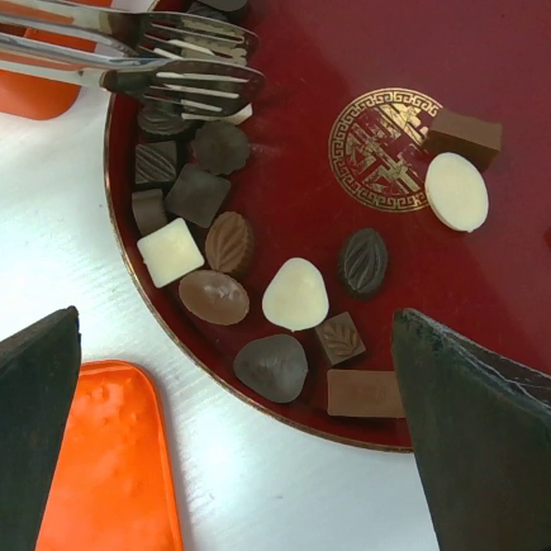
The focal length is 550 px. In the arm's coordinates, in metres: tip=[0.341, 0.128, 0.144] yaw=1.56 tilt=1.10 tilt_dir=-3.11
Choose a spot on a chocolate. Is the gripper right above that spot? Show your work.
Chocolate: pixel (270, 362)
Going straight down, the gripper lands at: (254, 342)
Error right in the image ~ 0.007 m
Error up in the image ~ -0.009 m
Image right, in the arm's axes = (cos(yaw), sin(yaw)) = (cos(1.56), sin(1.56)) = (0.011, 1.000)
Image up, in the arm's axes = (-sin(yaw), cos(yaw)) = (-1.000, 0.011)
Move = error right * image right + error up * image up = 0.007 * (0.011, 1.000) + (-0.009) * (-1.000, 0.011) = (0.009, 0.007) m
Target = tip + move = (0.341, 0.128) + (0.009, 0.007) = (0.350, 0.135) m
Length of the move = sqrt(0.009**2 + 0.007**2) = 0.011 m
Lined up (within 0.02 m)? 0.011 < 0.02, so yes
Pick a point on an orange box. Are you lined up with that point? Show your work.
Orange box: pixel (46, 94)
Going straight down, the gripper lands at: (254, 342)
Error right in the image ~ -0.113 m
Error up in the image ~ 0.135 m
Image right, in the arm's axes = (cos(yaw), sin(yaw)) = (cos(1.56), sin(1.56)) = (0.011, 1.000)
Image up, in the arm's axes = (-sin(yaw), cos(yaw)) = (-1.000, 0.011)
Move = error right * image right + error up * image up = -0.113 * (0.011, 1.000) + 0.135 * (-1.000, 0.011) = (-0.136, -0.112) m
Target = tip + move = (0.341, 0.128) + (-0.136, -0.112) = (0.205, 0.016) m
Length of the move = sqrt((-0.136)**2 + (-0.112)**2) = 0.176 m
Lined up (within 0.02 m)? 0.176 >= 0.02, so no
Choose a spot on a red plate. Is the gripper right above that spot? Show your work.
Red plate: pixel (545, 41)
Going straight down, the gripper lands at: (254, 342)
Error right in the image ~ 0.157 m
Error up in the image ~ 0.163 m
Image right, in the arm's axes = (cos(yaw), sin(yaw)) = (cos(1.56), sin(1.56)) = (0.011, 1.000)
Image up, in the arm's axes = (-sin(yaw), cos(yaw)) = (-1.000, 0.011)
Move = error right * image right + error up * image up = 0.157 * (0.011, 1.000) + 0.163 * (-1.000, 0.011) = (-0.161, 0.159) m
Target = tip + move = (0.341, 0.128) + (-0.161, 0.159) = (0.180, 0.287) m
Length of the move = sqrt((-0.161)**2 + 0.159**2) = 0.226 m
Lined up (within 0.02 m)? 0.226 >= 0.02, so no
